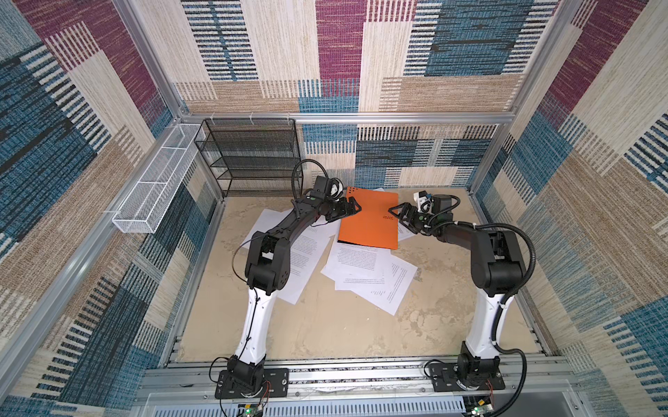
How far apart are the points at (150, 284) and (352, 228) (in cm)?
70.7
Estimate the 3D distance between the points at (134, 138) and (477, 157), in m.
1.251
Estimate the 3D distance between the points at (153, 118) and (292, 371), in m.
0.892
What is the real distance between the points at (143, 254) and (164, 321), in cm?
25.3
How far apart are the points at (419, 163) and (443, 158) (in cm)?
10.2
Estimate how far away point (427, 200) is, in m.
0.963
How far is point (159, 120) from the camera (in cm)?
86.8
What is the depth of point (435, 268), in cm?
98.1
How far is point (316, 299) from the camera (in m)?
0.908
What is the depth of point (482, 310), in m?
0.610
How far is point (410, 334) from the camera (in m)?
0.836
